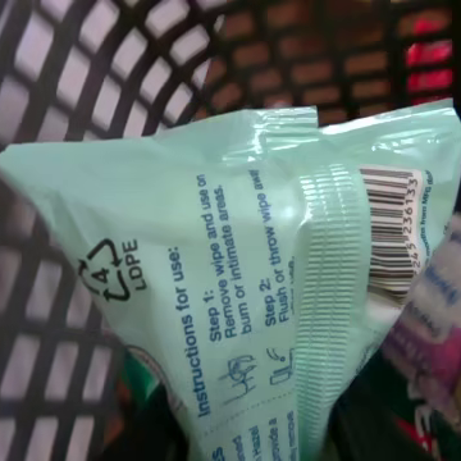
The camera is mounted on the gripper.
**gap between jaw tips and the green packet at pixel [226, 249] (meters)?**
0.046

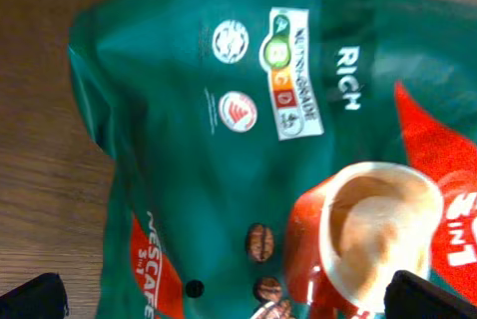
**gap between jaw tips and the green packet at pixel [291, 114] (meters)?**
0.063

